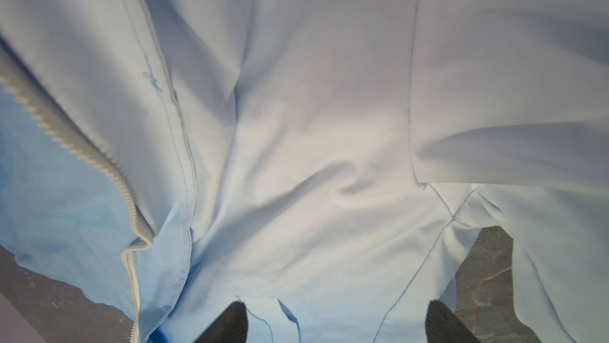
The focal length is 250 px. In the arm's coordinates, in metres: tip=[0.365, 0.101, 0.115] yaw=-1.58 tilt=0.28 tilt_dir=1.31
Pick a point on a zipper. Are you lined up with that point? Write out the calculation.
Zipper: pixel (54, 120)
Going straight down, the gripper lands at: (363, 215)
Offset right in the image ≈ -0.103 m
Offset up in the image ≈ 0.065 m
Image right, in the arm's axes = (cos(yaw), sin(yaw)) = (cos(-1.58), sin(-1.58)) = (-0.009, -1.000)
Image up, in the arm's axes = (-sin(yaw), cos(yaw)) = (1.000, -0.009)
Move = offset right × image right + offset up × image up = -0.103 × (-0.009, -1.000) + 0.065 × (1.000, -0.009) = (0.066, 0.102) m
Target = tip + move = (0.365, 0.101) + (0.066, 0.102) = (0.431, 0.203) m
Distance to move = √(0.066² + 0.102²) = 0.121 m
Lined up (within 0.02 m)? 0.121 ≥ 0.02, so no
